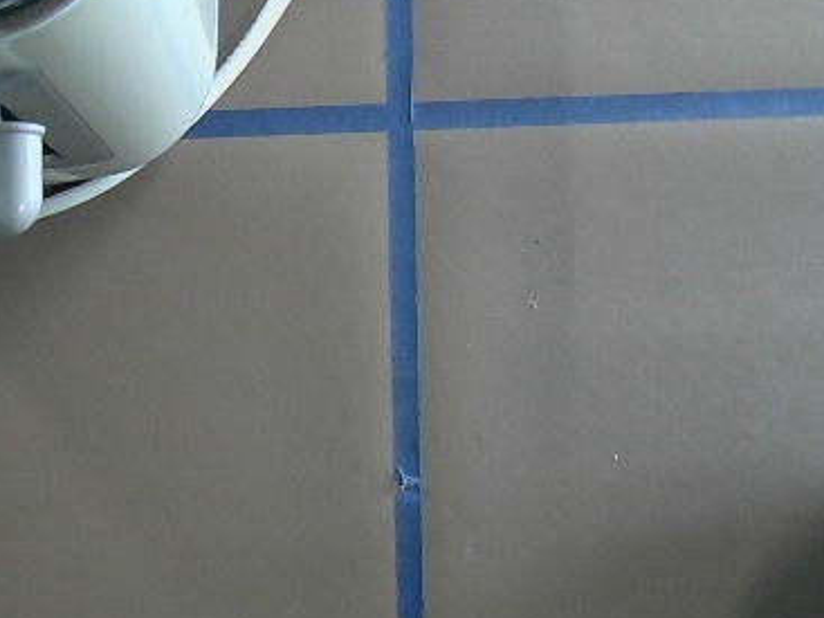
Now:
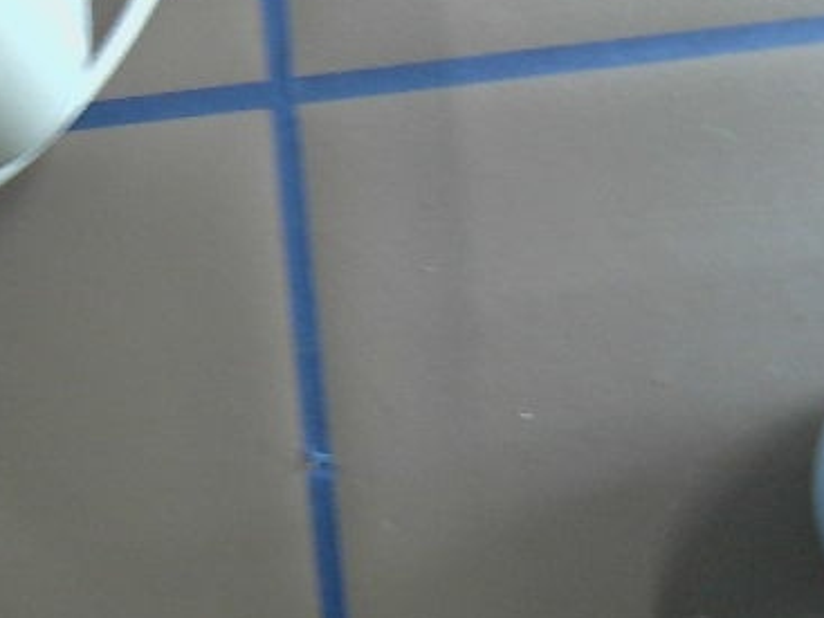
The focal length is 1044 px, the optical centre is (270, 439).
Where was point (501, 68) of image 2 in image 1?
[621, 110]
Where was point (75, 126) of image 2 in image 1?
[188, 134]
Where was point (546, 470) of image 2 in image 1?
[630, 511]
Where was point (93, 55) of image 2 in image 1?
[217, 68]
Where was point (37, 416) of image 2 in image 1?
[133, 418]
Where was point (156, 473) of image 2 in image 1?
[245, 482]
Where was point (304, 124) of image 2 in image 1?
[419, 150]
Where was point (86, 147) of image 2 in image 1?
[197, 155]
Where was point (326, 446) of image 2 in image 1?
[417, 470]
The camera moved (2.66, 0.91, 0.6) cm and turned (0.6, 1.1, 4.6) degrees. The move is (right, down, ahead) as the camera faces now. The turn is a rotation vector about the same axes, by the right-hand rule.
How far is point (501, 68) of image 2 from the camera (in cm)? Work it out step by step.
In image 1: (621, 110)
Lens distortion: small
Without the rotation = (621, 110) rotated by (-0.6, -1.1, -4.6) degrees = (571, 98)
Parallax in x = 571 - 501 = 70 px
Pixels from centre = 571 - 270 = 301 px
Depth = (focal length * move right - pixels from centre * move ahead) / parallax = (1044 * 2.66 - 301 * 0.6) / 70 = (2777.04 - 180.6) / 70 = 2596.44 / 70 = 37.1 cm
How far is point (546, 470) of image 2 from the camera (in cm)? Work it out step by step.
In image 1: (630, 511)
Lens distortion: small
Without the rotation = (630, 511) rotated by (-0.6, -1.1, -4.6) degrees = (613, 493)
Parallax in x = 613 - 546 = 67 px
Pixels from centre = 613 - 270 = 343 px
Depth = (focal length * move right - pixels from centre * move ahead) / parallax = (1044 * 2.66 - 343 * 0.6) / 67 = (2777.04 - 205.8) / 67 = 2571.24 / 67 = 38.4 cm
